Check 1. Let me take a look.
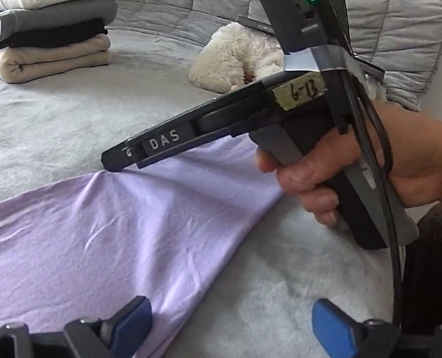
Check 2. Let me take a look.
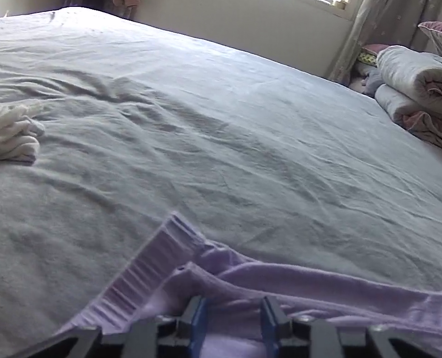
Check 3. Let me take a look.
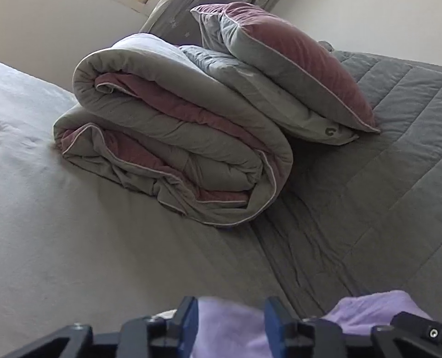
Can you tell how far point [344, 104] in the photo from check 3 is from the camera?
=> Looks like 72.4 centimeters.
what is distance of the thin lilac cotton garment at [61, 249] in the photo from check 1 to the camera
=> Estimated at 16.8 centimeters.
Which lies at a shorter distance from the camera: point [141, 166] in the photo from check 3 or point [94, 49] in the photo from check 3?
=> That's point [141, 166] in the photo from check 3.
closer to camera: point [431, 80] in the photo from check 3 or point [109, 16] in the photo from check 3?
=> Point [431, 80] in the photo from check 3 is closer to the camera.
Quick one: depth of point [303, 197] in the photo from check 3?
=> It's about 79.8 centimeters away.
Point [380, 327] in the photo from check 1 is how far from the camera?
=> 8.9 centimeters from the camera.
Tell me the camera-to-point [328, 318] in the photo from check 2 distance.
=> Approximately 17.0 centimeters.
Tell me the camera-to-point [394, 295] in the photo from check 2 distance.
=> Maybe 20.8 centimeters.
